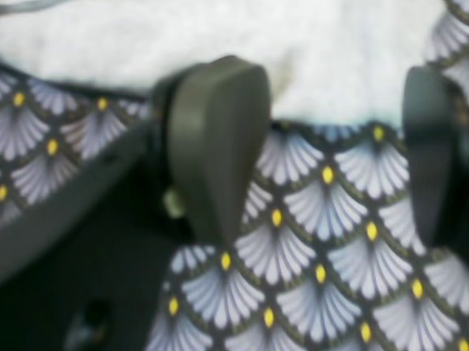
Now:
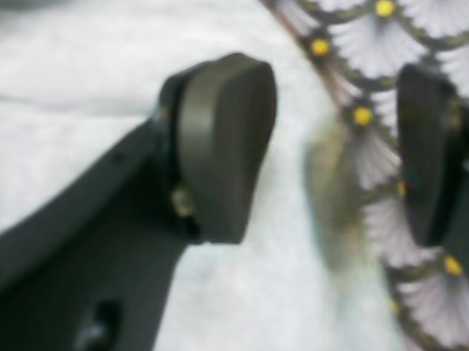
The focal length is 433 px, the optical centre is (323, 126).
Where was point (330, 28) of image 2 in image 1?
out of view
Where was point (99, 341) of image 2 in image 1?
on the gripper
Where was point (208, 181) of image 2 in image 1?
on the gripper
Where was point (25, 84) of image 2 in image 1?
out of view
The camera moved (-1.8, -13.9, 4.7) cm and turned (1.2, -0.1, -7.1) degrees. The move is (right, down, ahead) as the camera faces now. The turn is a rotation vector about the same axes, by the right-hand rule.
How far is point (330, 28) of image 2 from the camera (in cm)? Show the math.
Same point in image 1: out of view, so can't triangulate
Estimated depth: about 15.5 cm
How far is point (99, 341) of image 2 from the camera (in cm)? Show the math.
Same point in image 1: it moves with the camera, so can't triangulate
Estimated depth: about 6.9 cm
